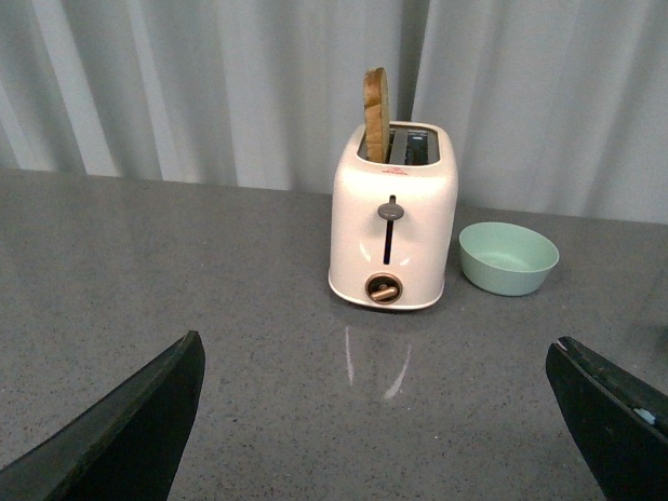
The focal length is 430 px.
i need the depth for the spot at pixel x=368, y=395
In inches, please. Approximately 15.2 inches
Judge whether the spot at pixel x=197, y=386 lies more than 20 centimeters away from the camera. No
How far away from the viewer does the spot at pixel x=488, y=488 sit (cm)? Approximately 31.2 centimeters
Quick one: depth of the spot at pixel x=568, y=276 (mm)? Approximately 559 millimeters
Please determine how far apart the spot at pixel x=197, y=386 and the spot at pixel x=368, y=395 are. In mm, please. Approximately 312 millimeters
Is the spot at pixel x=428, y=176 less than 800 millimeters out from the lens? Yes
